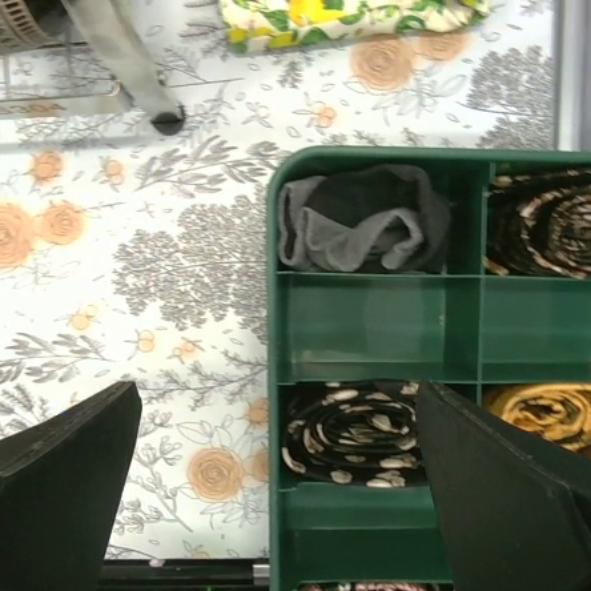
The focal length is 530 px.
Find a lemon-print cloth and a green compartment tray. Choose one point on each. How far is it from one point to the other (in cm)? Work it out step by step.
Lemon-print cloth: at (261, 25), depth ~ 31.6 cm
Green compartment tray: at (469, 329), depth ~ 30.6 cm
Gap across the image ~ 22.2 cm
Depth gap = 31.6 - 30.6 = 1.0 cm
Distance = sqrt(gap across the image**2 + depth gap**2) = sqrt(22.2**2 + 1.0**2) = 22.2 cm
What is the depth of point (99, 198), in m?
0.351
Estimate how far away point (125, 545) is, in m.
0.378
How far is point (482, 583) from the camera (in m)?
0.100
